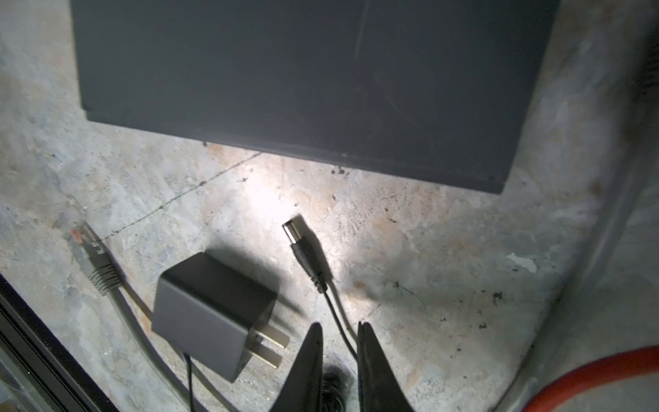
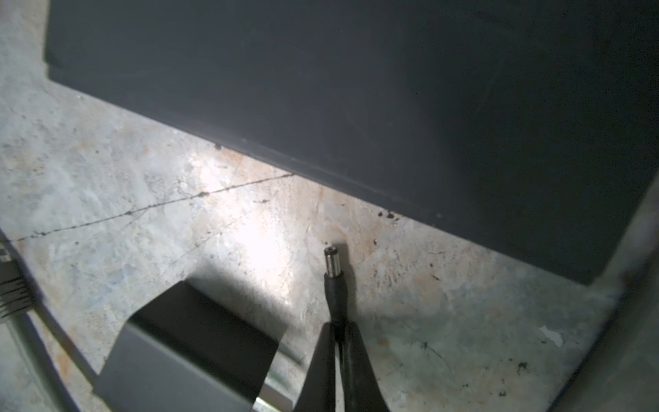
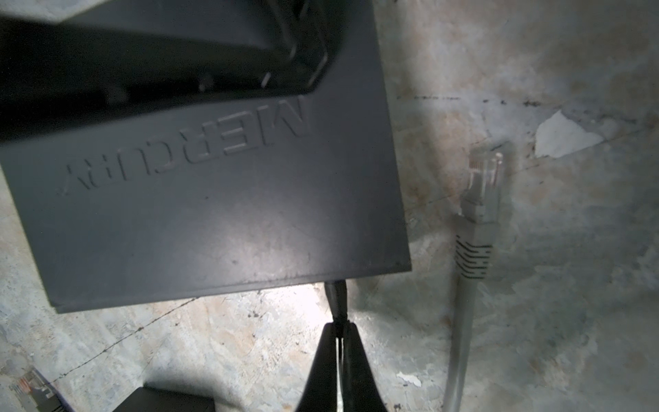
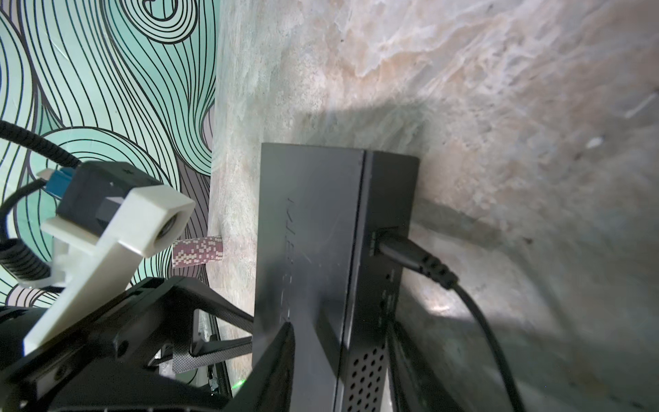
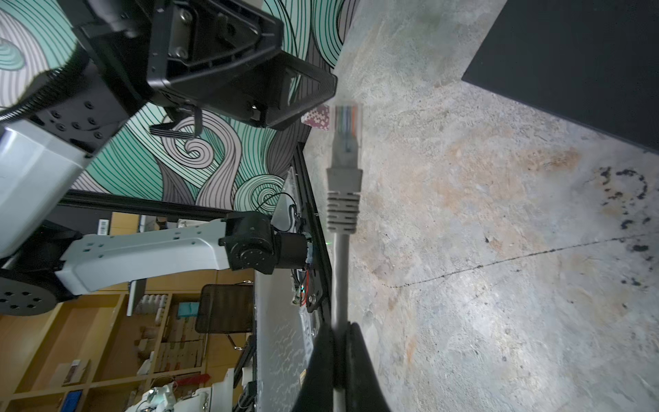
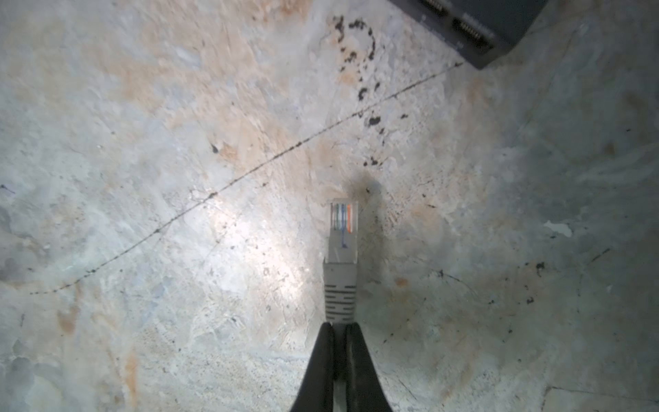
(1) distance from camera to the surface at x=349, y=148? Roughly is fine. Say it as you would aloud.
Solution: Ten centimetres.
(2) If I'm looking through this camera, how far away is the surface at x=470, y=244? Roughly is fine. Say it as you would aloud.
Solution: Ten centimetres.
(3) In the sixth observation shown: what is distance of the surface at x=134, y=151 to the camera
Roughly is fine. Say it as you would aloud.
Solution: Eleven centimetres.
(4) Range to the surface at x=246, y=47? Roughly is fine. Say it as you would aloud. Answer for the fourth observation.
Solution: Twenty-six centimetres.
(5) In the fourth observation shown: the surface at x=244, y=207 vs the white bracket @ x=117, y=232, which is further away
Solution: The surface at x=244, y=207.
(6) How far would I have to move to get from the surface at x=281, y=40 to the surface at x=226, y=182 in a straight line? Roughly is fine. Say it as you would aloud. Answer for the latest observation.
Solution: Six centimetres.
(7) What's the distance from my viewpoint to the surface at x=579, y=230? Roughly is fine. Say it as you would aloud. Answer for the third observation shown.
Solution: Nine centimetres.
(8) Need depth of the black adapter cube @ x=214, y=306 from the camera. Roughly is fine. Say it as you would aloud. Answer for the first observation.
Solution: Ten centimetres.
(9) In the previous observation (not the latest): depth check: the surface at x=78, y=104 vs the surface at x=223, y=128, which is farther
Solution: The surface at x=223, y=128.
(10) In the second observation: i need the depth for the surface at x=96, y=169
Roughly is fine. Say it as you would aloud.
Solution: Nine centimetres.
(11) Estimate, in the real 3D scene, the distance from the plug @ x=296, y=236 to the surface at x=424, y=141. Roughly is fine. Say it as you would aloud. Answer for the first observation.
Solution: Seven centimetres.
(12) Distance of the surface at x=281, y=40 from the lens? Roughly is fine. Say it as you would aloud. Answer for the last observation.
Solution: Nine centimetres.
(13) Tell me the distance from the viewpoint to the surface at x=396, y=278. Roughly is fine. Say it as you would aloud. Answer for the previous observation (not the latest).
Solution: Twenty-five centimetres.
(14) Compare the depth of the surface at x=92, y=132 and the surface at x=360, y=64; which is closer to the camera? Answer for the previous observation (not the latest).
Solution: The surface at x=92, y=132.
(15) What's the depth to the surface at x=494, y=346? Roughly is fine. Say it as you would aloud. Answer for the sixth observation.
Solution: Ten centimetres.
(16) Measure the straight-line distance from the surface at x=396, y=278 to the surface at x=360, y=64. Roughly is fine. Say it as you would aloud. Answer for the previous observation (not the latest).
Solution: Thirty-two centimetres.
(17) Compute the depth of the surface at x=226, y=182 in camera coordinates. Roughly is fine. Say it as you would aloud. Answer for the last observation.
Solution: Ten centimetres.
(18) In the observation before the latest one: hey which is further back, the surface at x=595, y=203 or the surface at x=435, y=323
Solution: The surface at x=435, y=323.
